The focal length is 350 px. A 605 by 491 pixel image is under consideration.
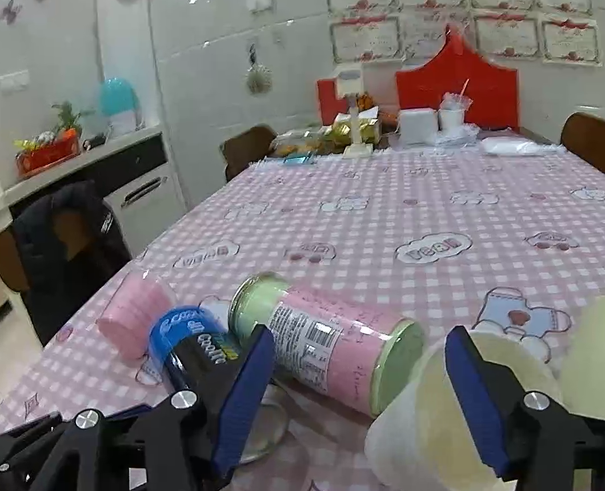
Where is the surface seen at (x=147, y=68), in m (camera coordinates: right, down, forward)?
(-0.755, -0.809, 1.386)

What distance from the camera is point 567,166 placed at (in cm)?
56.6

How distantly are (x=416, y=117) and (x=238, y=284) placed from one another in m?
0.720

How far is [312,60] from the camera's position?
123.1 cm

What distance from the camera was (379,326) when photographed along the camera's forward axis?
0.194 metres

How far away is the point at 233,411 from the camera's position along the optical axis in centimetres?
8.1

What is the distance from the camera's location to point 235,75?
4.375 feet

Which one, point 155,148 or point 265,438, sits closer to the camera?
point 265,438

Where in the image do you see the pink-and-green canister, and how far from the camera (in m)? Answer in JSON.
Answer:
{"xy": [331, 349], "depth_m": 0.197}

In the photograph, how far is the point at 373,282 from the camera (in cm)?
35.1

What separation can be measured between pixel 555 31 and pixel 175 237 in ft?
4.692

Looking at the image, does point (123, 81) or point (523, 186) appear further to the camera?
point (123, 81)

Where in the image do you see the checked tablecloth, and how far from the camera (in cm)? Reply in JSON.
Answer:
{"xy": [473, 225], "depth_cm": 42.0}

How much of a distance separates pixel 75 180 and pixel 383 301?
48.15 inches

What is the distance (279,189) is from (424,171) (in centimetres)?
28.8

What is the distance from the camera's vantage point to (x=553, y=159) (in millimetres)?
622

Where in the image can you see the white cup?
(435, 431)

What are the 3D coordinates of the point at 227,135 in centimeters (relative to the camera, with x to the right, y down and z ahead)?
(-33.5, -47.5, 146.6)

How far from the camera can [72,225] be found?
92.6 cm

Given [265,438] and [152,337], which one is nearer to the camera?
[265,438]
